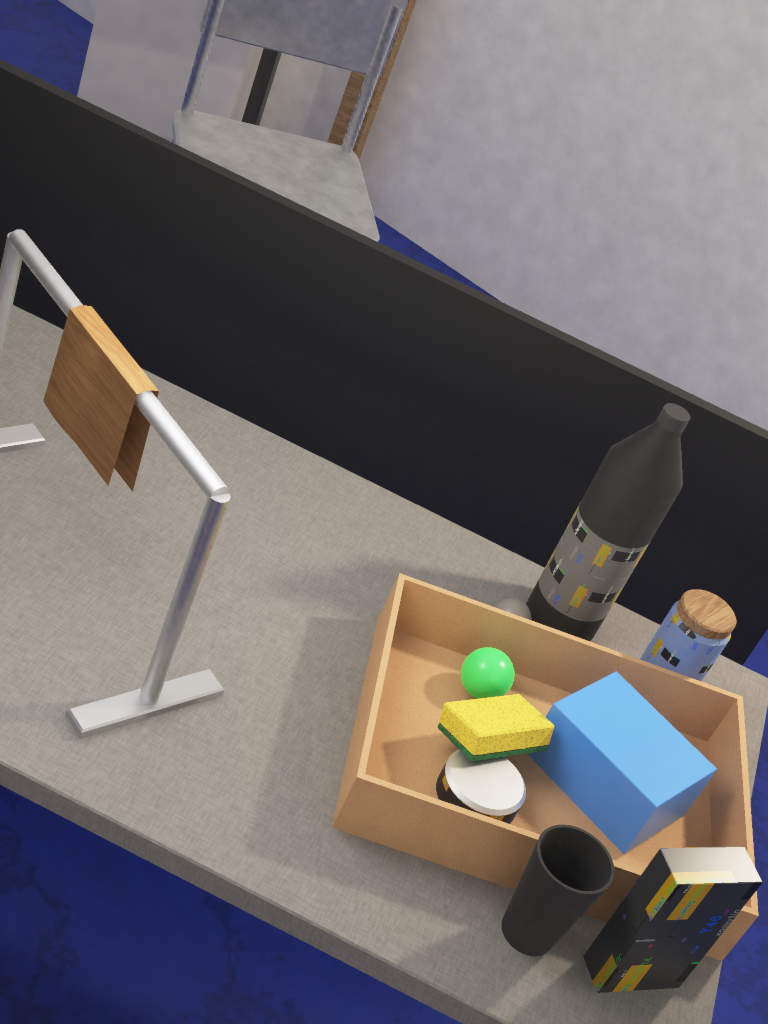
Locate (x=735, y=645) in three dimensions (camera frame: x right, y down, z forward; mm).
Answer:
(478, 181, 2088)

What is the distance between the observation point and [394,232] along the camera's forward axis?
14.255 ft

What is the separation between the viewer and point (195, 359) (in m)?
2.121

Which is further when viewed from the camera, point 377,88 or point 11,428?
point 377,88

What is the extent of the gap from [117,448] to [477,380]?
2.308ft

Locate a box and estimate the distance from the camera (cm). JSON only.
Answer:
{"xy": [671, 918], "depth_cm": 133.8}

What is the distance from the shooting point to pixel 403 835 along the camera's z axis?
1436 mm

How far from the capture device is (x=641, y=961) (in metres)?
1.379

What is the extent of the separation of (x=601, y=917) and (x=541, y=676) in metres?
0.305

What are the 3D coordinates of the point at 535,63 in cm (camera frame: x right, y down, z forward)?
(38.7, -114.7, 392.7)

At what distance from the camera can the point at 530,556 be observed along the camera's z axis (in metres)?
2.117

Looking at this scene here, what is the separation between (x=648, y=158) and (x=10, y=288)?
2616mm

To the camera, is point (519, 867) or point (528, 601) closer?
point (519, 867)

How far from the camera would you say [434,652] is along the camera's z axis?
167.1cm

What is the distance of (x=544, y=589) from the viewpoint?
1746mm

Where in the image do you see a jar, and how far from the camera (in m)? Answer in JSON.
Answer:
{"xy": [692, 634], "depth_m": 1.639}

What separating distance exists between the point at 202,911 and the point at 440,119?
2.452 m

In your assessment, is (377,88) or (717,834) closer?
(717,834)

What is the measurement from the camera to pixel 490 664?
5.265 ft
